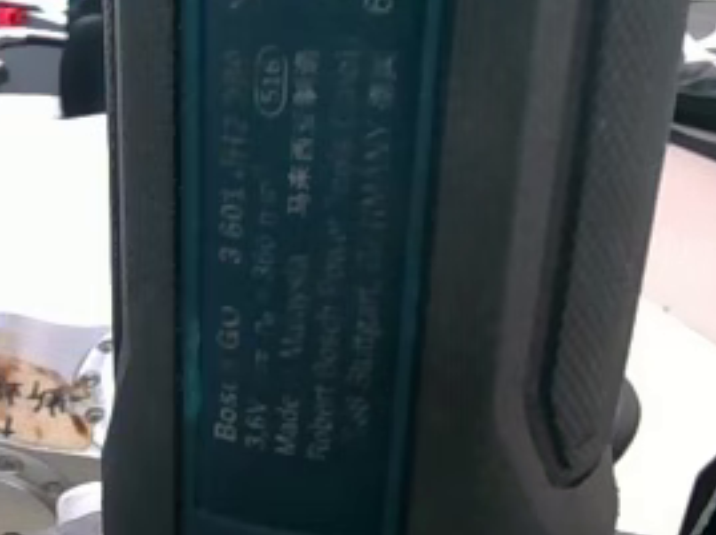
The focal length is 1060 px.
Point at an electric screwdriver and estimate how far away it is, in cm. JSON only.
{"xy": [400, 9], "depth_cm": 5.7}
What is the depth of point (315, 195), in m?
0.060
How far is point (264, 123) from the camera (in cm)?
6.0
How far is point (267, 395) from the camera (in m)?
0.064
